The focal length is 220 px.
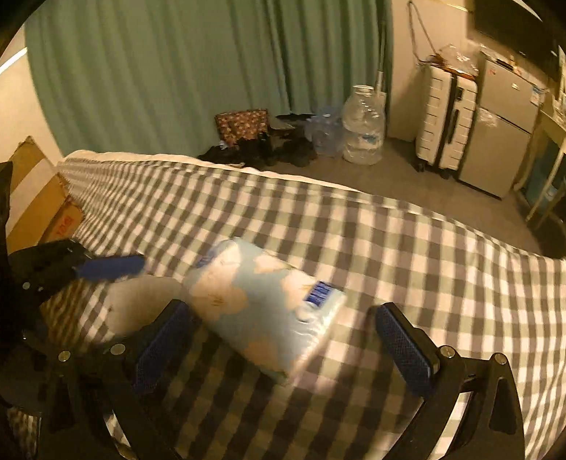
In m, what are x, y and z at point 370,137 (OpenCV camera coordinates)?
(0.455, -0.484, 1.037)

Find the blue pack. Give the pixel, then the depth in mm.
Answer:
(262,310), 82 mm

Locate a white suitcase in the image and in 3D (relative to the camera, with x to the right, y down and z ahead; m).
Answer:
(448, 120), at (0.837, -0.565, 0.812)

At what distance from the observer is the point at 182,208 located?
16.2cm

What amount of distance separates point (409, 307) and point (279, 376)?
6.9 centimetres

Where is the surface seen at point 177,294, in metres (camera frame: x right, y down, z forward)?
(-0.056, 0.034, 0.106)

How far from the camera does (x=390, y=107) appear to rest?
125.5 cm

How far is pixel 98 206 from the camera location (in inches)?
7.86

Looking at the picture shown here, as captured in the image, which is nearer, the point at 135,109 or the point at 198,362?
the point at 198,362

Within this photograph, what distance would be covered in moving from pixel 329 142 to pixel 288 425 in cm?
128.7

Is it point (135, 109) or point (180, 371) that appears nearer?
point (180, 371)

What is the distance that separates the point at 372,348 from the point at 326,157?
1264mm

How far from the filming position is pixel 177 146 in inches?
39.42

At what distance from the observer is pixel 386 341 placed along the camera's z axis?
0.082 meters

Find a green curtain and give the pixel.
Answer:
(175, 66)

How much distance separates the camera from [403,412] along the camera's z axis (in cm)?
6.2

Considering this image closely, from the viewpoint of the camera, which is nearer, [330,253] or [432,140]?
[330,253]

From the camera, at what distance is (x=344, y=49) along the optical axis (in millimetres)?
1132

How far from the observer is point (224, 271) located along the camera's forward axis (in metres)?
0.095

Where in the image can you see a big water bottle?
(364, 128)

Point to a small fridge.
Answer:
(502, 131)

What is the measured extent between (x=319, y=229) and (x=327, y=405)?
94mm
